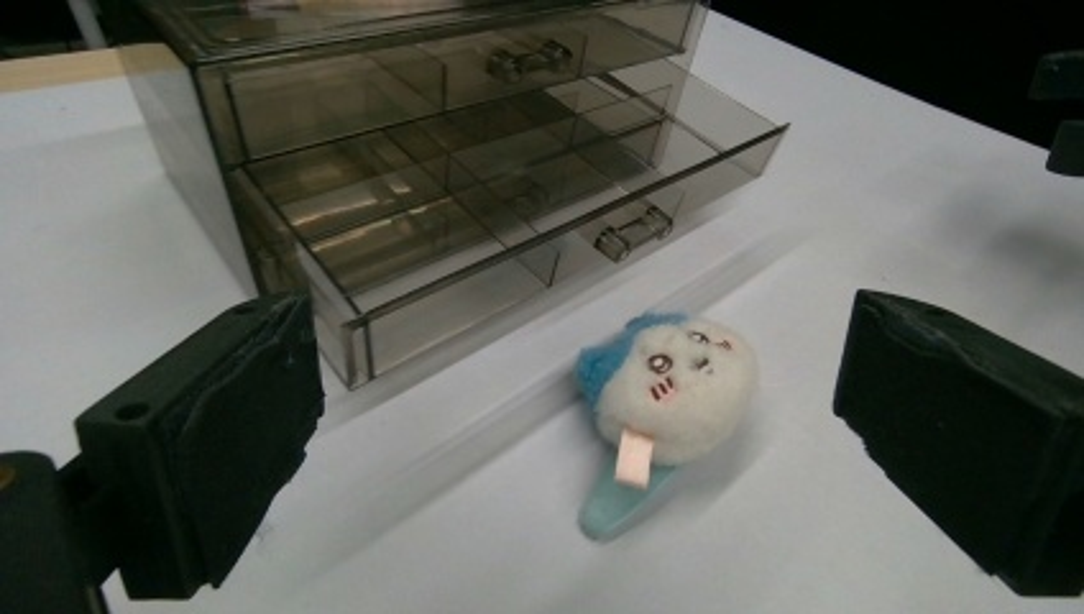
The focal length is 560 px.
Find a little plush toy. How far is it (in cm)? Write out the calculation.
Pixel: (668, 377)
Endpoints: (585, 349), (687, 461)
Apparent size = √((687 − 585)² + (461 − 349)²) = 151 px
True size ≈ 5.1 cm
Distance from the camera = focal length × true size ÷ apparent size = 560 × 5.1 ÷ 151 = 18.9 cm
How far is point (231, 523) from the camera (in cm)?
6.9
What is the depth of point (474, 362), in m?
0.22
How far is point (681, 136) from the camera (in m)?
0.29
